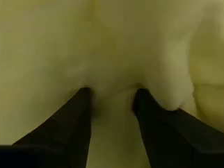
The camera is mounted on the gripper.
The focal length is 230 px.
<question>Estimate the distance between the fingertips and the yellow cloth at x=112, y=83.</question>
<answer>0.8 centimeters</answer>
